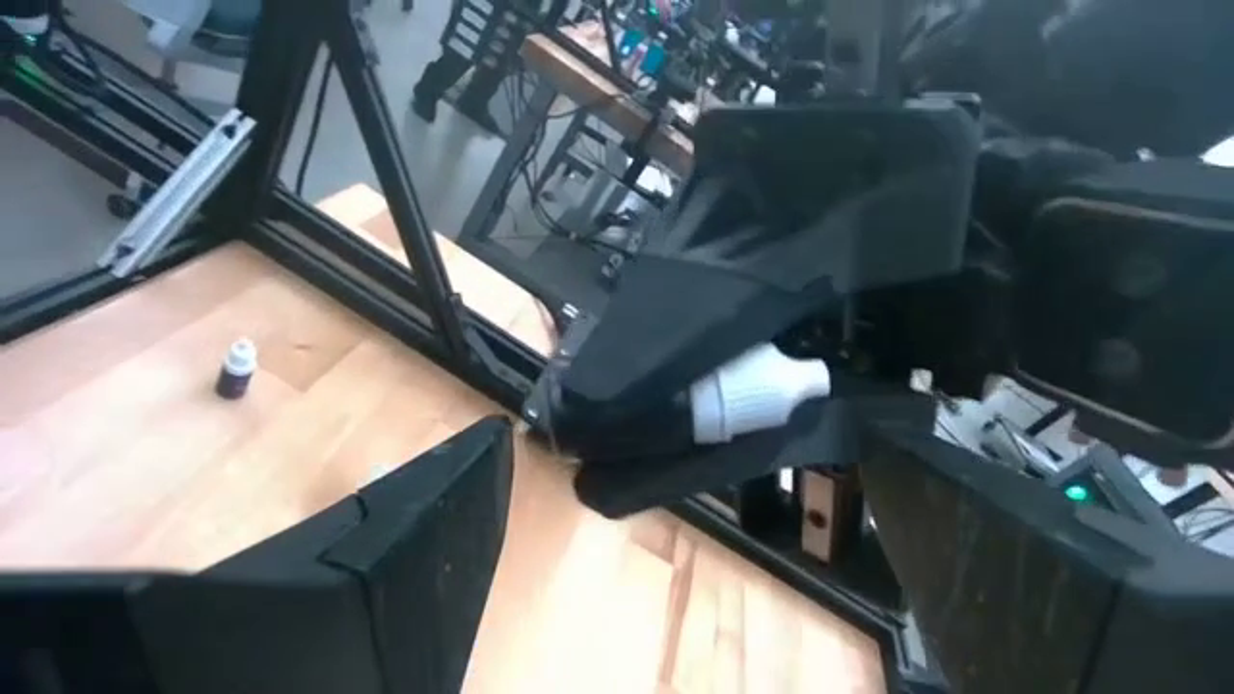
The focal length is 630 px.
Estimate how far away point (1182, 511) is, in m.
2.809
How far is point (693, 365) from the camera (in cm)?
10.2
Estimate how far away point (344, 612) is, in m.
0.055
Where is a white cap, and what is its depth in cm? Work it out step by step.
Position in the image: (747, 398)
Edges: (746, 353), (768, 427)
Size in the image = sqrt((768 - 746)**2 + (427 - 353)**2) = 77 px
Physical size ~ 1.4 cm
Depth = focal length * physical size / size in the image = 630 * 1.4 / 77 = 11.5 cm
